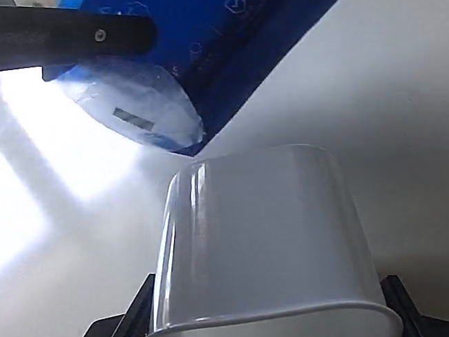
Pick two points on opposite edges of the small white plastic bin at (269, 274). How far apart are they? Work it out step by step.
Physical size ≈ 4.8 cm
Opposite edges: (154, 299), (374, 265)
Size in pixels = √((374 − 154)² + (299 − 265)²) = 223 px
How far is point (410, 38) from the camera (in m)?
0.26
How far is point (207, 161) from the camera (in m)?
0.12
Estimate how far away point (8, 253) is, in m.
0.20
